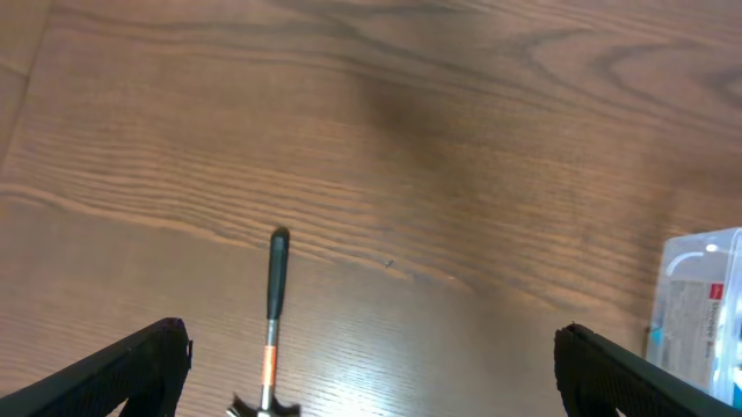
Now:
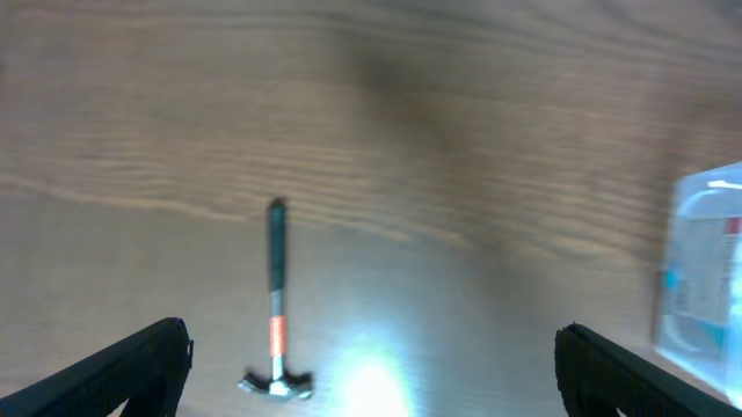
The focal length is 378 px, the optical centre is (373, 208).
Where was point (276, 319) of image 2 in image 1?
[270, 347]
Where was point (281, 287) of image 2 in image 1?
[277, 316]
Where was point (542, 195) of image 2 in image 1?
[537, 244]
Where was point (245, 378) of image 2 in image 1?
[233, 405]
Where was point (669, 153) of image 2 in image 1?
[660, 214]
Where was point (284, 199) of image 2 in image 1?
[289, 229]
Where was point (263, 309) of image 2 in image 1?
[257, 337]
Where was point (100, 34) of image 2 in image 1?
[127, 57]
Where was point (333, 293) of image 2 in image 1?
[328, 325]
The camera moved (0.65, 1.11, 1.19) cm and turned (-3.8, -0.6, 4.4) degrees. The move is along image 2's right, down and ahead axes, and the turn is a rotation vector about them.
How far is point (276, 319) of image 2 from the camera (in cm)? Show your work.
Same point in image 1: (270, 347)
Lens distortion: small
Corrected for the turn = (270, 347) rotated by (3.8, 0.6, -4.4) degrees = (286, 326)
Shift in x = 286 − 276 = 10 px
Pixels from centre = 286 − 373 = -87 px
Depth = (focal length × move right − pixels from centre × move ahead) ÷ shift = (378 × 0.65 − (-87) × 1.19) ÷ 10 = (245.7 − (-103.53)) ÷ 10 = 349.23 ÷ 10 = 34.9 cm
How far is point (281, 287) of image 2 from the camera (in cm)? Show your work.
Same point in image 1: (277, 316)
Lens distortion: small
Corrected for the turn = (277, 316) rotated by (3.8, 0.6, -4.4) degrees = (290, 296)
Shift in x = 290 − 281 = 9 px, too small to triangulate
Estimated depth ≈ 35.7 cm
